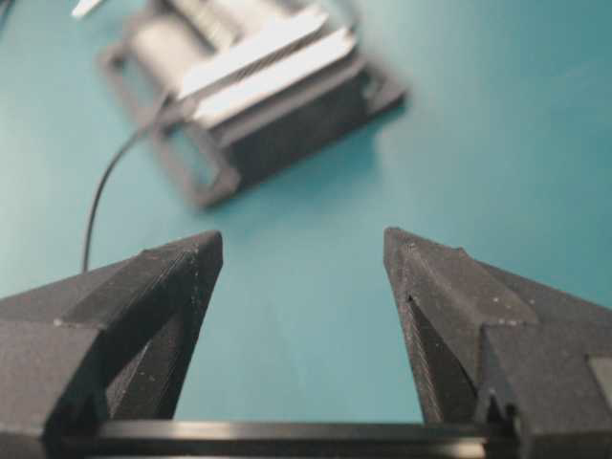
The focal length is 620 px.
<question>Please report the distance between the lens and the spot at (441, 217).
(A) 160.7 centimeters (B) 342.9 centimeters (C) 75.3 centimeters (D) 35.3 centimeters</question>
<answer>D</answer>
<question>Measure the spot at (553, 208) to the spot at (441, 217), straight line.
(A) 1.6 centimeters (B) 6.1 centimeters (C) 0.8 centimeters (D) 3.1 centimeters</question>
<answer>B</answer>
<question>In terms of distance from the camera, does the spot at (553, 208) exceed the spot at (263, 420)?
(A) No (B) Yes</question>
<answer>B</answer>
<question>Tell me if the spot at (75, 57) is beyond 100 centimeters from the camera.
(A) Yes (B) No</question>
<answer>B</answer>
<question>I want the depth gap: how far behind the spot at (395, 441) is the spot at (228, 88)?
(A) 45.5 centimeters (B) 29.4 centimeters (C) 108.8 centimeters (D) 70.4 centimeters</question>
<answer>B</answer>
